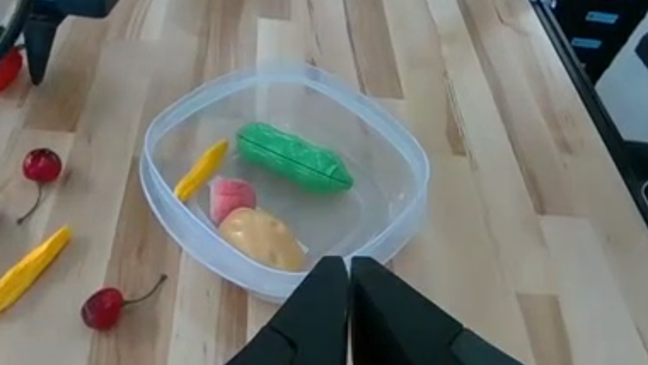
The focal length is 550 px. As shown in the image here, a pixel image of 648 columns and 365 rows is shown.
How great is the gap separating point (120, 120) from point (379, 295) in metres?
0.384

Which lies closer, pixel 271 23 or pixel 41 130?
pixel 41 130

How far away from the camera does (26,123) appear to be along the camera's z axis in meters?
0.405

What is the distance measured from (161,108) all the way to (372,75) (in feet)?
0.636

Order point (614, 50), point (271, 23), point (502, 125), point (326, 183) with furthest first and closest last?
point (614, 50) > point (271, 23) > point (502, 125) > point (326, 183)

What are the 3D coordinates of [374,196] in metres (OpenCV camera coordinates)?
(0.037, 0.011, 0.418)

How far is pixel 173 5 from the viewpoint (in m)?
0.531

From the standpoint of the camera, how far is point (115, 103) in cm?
43.4

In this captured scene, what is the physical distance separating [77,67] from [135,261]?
19.9 cm

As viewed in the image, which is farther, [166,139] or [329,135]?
[329,135]

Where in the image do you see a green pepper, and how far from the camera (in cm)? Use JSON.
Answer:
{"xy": [294, 159], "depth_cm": 39.2}

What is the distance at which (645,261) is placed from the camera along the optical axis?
424 millimetres

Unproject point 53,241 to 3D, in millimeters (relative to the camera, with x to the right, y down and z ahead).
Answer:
(-168, 37, 336)

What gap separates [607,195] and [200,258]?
339 millimetres

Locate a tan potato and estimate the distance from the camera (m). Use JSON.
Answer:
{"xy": [263, 237], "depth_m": 0.347}

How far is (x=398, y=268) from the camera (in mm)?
381

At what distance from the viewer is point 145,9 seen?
0.519m

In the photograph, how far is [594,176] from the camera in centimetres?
47.6

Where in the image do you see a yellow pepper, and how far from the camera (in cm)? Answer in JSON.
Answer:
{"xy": [23, 270], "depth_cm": 31.9}

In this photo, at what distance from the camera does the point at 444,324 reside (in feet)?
0.245
